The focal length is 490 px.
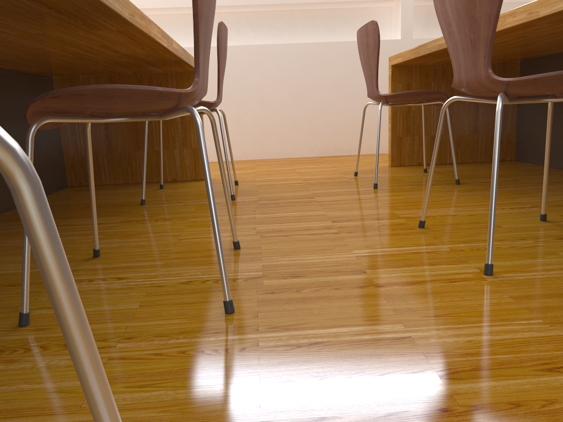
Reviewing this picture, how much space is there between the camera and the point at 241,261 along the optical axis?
1.16 metres

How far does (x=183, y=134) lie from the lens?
2.53 meters

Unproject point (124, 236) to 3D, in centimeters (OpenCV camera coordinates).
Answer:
(-47, 7, 146)

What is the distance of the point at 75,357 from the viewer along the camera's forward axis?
0.23m

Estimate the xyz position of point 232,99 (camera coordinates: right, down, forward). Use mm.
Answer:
(-342, -787, 3429)

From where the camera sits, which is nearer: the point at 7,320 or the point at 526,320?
the point at 526,320

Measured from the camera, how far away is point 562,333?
0.74 meters

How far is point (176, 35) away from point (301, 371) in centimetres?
332

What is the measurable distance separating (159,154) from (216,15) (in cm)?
149

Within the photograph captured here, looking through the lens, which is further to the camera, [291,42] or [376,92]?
[291,42]

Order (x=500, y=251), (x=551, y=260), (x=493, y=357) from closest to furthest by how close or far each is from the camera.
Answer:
(x=493, y=357) → (x=551, y=260) → (x=500, y=251)

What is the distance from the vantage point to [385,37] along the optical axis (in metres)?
3.61

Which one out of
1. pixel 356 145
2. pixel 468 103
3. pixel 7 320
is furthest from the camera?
pixel 356 145

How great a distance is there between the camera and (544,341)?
0.72m

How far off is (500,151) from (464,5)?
1.94 meters

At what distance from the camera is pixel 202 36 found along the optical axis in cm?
89

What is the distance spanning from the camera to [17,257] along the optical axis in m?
1.28

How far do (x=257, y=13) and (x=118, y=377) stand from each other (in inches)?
130

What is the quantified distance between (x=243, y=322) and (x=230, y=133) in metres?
2.77

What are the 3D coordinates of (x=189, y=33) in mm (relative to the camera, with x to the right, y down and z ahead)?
(-663, -1284, 3532)

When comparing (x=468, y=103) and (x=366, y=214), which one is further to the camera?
(x=468, y=103)

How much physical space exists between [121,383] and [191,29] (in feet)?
10.8

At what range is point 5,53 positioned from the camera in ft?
4.97
